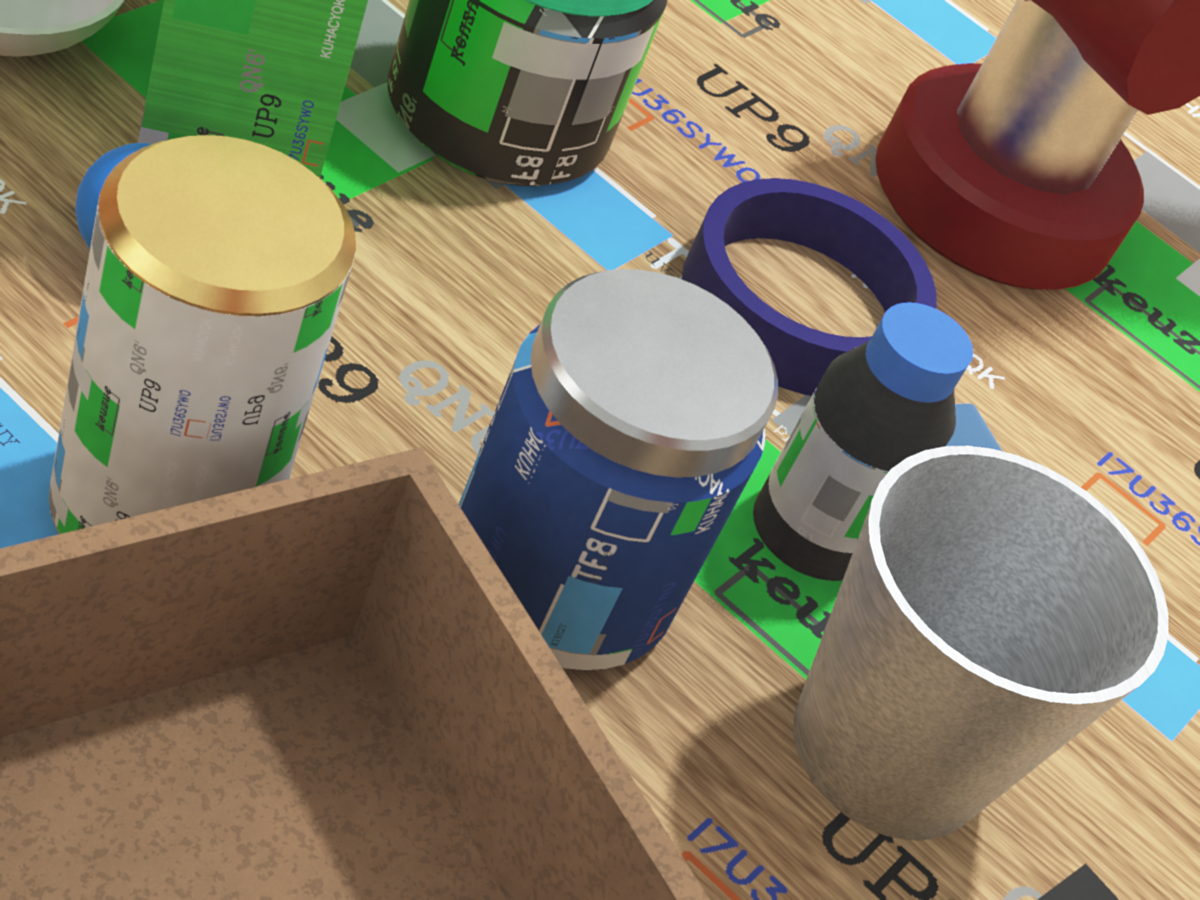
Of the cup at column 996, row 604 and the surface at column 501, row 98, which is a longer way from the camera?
the surface at column 501, row 98
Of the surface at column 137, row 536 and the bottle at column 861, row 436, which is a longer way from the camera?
the bottle at column 861, row 436
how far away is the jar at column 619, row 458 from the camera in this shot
~54.1 cm
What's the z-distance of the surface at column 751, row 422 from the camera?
~54.9 cm
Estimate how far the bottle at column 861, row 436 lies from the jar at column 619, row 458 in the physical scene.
~11.0 cm
